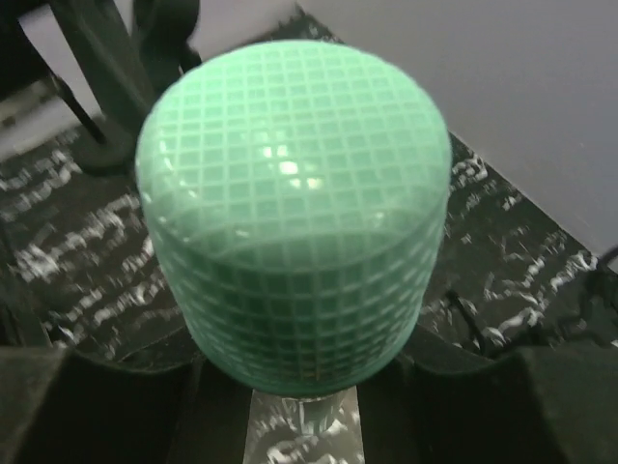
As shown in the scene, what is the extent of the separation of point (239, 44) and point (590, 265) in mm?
754

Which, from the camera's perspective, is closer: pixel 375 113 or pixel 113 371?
pixel 113 371

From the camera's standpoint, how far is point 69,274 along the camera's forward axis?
55.9 centimetres

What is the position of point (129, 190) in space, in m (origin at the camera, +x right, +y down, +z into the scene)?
(-0.298, -0.074, 0.625)

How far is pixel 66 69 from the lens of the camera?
26.17 inches

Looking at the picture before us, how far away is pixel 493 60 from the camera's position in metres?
0.53

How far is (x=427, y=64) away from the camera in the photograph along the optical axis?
633mm

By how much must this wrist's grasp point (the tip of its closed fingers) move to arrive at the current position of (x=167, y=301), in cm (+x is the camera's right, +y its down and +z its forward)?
(-20.0, 7.3, 38.8)

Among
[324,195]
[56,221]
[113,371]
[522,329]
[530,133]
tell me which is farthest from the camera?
[56,221]

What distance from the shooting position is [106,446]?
1.15 inches

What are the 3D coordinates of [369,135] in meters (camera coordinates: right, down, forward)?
(0.010, -0.016, 0.060)

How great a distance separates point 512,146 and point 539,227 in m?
0.13

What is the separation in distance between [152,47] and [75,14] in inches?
8.10

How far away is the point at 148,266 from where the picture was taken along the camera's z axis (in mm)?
562

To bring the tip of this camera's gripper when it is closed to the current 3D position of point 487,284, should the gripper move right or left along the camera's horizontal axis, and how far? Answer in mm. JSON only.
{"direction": "right", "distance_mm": 255}

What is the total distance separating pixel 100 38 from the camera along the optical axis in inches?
5.99

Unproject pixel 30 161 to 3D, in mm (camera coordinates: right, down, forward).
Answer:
(-490, -130, 657)

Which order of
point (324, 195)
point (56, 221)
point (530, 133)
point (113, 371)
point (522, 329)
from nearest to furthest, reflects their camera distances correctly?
1. point (113, 371)
2. point (324, 195)
3. point (522, 329)
4. point (530, 133)
5. point (56, 221)

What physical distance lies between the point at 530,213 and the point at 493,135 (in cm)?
13.5

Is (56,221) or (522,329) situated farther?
(56,221)

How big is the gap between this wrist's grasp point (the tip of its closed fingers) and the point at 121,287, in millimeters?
486

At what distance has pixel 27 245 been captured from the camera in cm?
58.3

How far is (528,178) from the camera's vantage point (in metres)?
0.58

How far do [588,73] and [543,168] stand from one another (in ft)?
0.48

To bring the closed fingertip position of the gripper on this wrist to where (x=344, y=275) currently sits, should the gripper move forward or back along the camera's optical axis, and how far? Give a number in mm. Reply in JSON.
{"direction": "back", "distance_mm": 94}

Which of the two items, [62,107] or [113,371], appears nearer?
[113,371]

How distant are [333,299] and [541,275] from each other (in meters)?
0.59
